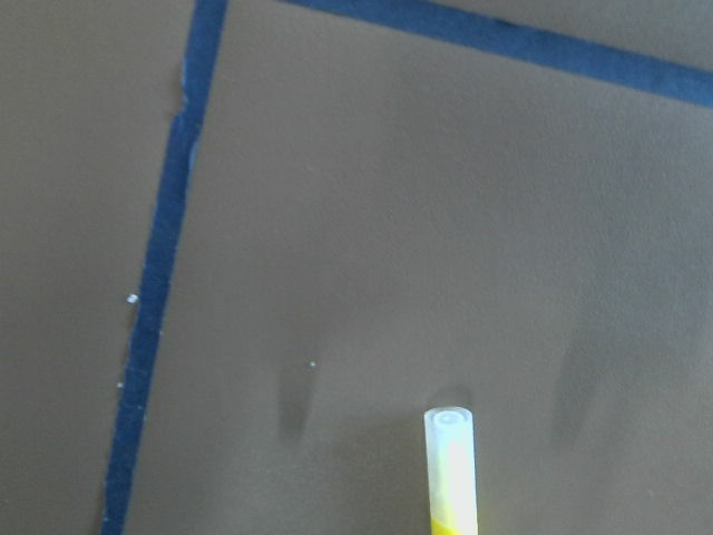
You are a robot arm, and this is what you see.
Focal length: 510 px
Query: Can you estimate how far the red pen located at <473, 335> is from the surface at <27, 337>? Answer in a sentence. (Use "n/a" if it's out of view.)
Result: n/a
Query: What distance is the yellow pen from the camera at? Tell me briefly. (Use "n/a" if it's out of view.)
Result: Roughly 16.9 cm from the viewpoint.
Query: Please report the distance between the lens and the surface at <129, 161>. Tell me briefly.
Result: Around 16.0 cm.
